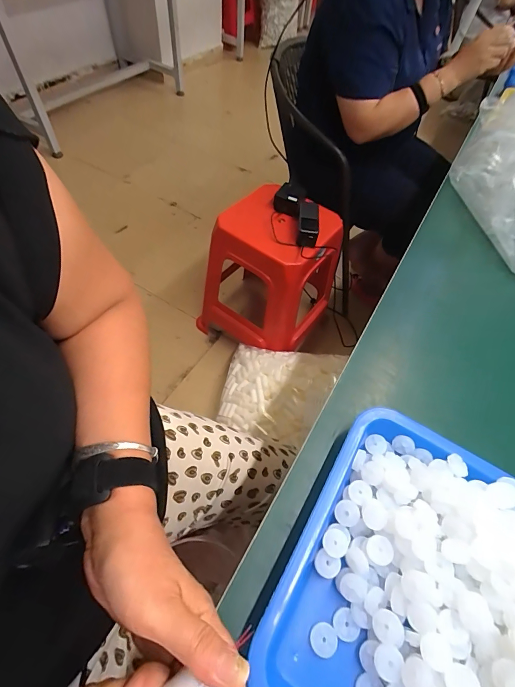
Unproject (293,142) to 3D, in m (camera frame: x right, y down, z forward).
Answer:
(0.131, -0.726, 1.238)

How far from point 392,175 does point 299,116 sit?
13.57 inches

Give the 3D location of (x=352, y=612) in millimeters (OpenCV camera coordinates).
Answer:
(77, 217, 277)

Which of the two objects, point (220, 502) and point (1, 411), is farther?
point (220, 502)

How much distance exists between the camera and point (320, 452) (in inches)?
14.29

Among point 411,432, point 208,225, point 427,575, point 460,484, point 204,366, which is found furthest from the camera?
point 208,225

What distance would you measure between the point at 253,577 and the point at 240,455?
0.860ft

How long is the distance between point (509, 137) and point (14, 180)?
2.346 ft

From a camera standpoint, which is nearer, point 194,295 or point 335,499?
point 335,499

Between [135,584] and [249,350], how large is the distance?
36.24 inches

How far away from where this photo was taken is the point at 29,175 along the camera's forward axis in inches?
8.10

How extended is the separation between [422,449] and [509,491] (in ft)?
0.247

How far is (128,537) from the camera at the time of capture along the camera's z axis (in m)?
0.217

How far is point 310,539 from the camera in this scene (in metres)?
0.289

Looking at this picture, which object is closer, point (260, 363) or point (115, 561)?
point (115, 561)

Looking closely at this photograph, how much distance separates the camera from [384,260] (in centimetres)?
136.7

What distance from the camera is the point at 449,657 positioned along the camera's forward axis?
0.808 ft

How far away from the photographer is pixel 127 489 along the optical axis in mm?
239

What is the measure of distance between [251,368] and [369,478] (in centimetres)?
73.8

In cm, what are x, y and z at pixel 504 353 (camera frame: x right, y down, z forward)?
(38.8, 1.6, 53.8)

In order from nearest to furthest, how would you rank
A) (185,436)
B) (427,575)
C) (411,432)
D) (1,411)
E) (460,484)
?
1. (1,411)
2. (427,575)
3. (460,484)
4. (411,432)
5. (185,436)

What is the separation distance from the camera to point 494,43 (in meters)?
0.780

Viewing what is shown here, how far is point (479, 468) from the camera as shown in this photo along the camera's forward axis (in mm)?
328
